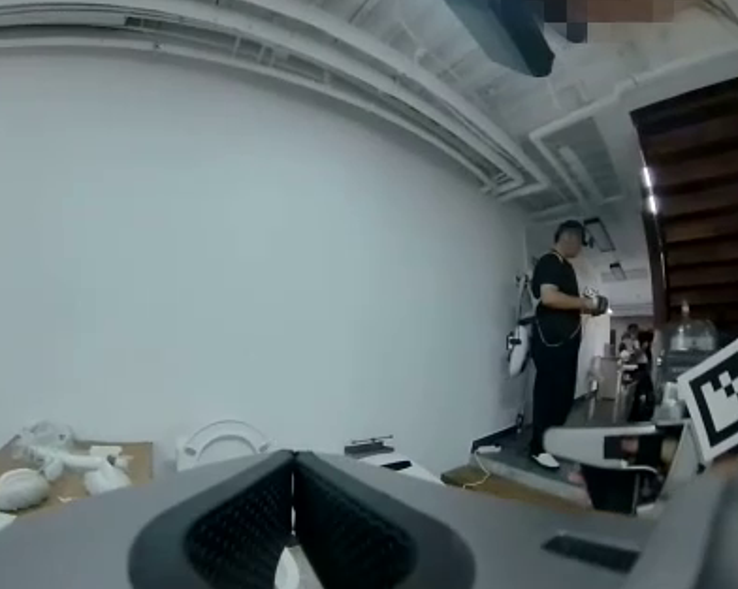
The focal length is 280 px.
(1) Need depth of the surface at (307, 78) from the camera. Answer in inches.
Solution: Approx. 54.7 inches.
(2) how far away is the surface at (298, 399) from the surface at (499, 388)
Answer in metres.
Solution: Approx. 1.973 metres.
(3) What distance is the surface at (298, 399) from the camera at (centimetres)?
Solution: Approx. 126.2 centimetres.
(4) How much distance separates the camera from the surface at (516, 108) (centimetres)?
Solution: Approx. 200.6 centimetres.
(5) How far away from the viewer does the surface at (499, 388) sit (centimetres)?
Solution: Approx. 249.1 centimetres.
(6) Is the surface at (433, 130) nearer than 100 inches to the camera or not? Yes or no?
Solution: Yes.
